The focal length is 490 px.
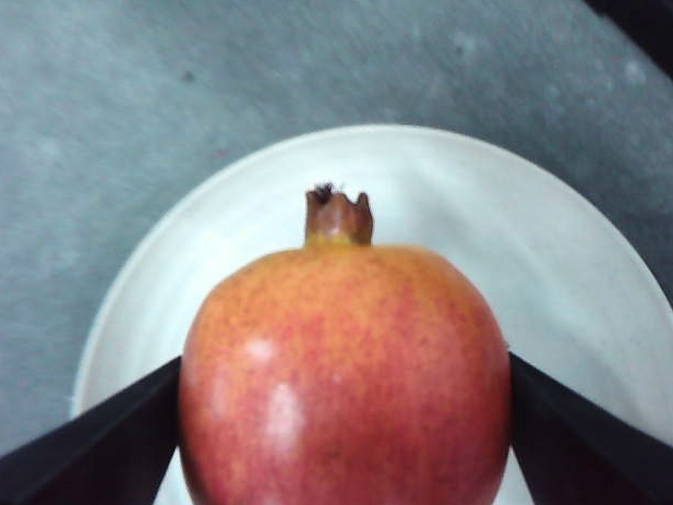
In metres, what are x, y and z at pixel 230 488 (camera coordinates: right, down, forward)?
(-0.018, 0.040, 0.085)

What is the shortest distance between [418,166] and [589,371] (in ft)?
0.303

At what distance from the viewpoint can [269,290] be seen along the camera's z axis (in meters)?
0.096

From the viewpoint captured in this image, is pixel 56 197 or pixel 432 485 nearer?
pixel 432 485

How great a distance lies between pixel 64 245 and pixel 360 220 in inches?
6.51

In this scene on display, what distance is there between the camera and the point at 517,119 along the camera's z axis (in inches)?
7.58

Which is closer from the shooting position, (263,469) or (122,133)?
(263,469)

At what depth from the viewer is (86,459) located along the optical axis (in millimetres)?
81

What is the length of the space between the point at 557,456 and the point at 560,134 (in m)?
0.133

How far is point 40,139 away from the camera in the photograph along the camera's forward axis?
230mm

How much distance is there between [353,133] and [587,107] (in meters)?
0.091

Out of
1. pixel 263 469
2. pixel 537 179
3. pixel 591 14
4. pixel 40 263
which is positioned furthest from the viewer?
pixel 40 263

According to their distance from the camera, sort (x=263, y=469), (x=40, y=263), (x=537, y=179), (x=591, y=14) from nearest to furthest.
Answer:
(x=263, y=469), (x=537, y=179), (x=591, y=14), (x=40, y=263)

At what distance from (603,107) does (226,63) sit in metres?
0.156

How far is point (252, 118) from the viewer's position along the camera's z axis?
21.2 cm

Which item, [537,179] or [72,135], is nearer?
[537,179]

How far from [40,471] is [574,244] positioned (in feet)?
0.528

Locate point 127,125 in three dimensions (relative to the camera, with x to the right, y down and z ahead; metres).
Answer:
(-0.093, -0.057, 0.223)

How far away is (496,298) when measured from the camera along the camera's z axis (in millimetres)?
179

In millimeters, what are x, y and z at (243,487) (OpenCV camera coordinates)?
(-16, 40, 84)

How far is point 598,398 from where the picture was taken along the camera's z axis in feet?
0.542

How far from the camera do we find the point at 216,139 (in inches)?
8.40

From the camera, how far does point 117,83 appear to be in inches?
8.98
